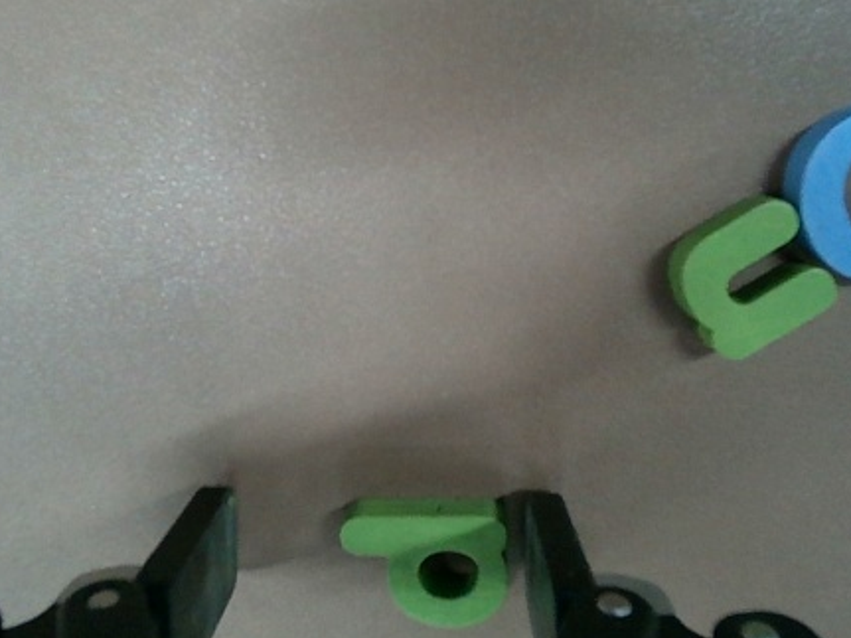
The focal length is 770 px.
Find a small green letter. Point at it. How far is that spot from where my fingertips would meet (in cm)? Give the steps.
Where the fingertips would meet: pixel (378, 548), depth ~ 16.4 cm
Small green letter: pixel (739, 320), depth ~ 13.7 cm
Ahead = object depth - fingertip depth = 13.7 - 16.4 = -2.7 cm
Right of the fingertips ~ 6.7 cm
Down from the fingertips ~ -5.1 cm
Straight-line distance = sqrt(ahead**2 + right**2 + down**2) = sqrt((-2.7)**2 + 6.7**2 + (-5.1)**2) = 8.8 cm
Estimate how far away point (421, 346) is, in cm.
14.7
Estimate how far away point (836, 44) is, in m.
0.135
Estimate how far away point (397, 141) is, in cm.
14.0
